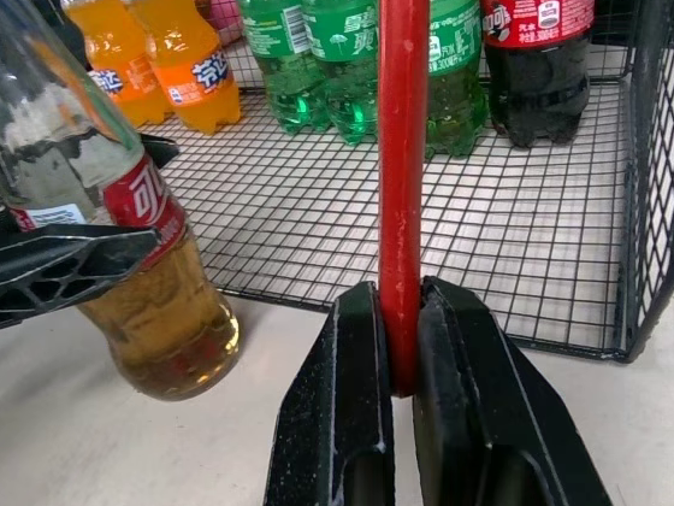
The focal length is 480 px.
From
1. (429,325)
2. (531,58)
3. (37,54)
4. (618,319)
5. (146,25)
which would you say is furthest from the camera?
(146,25)

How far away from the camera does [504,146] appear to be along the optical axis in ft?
1.042

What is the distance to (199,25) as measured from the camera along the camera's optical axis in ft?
1.220

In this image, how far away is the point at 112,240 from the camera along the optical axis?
0.495 feet

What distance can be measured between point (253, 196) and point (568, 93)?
0.213 metres

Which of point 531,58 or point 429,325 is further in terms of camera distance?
point 531,58

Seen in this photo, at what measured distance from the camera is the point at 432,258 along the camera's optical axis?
0.821 ft

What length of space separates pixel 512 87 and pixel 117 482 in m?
0.293

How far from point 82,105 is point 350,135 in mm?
229

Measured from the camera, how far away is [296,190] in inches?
13.07

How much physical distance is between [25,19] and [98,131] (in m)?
0.037

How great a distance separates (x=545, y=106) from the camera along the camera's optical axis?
28.3cm

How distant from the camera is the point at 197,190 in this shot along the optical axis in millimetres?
363

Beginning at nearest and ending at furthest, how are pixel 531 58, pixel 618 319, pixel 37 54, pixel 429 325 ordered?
pixel 429 325 → pixel 37 54 → pixel 618 319 → pixel 531 58

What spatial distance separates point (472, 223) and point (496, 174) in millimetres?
52

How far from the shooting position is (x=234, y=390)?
0.221 meters

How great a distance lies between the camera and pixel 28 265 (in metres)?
0.138

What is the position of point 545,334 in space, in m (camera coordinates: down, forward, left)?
(0.035, 0.200, -0.089)

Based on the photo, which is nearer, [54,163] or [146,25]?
[54,163]

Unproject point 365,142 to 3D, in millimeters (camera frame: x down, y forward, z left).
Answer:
(-85, 365, -22)

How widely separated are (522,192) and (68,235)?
233mm

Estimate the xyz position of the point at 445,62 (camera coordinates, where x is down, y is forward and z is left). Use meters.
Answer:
(-0.108, 0.267, -0.062)

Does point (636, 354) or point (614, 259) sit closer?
point (636, 354)
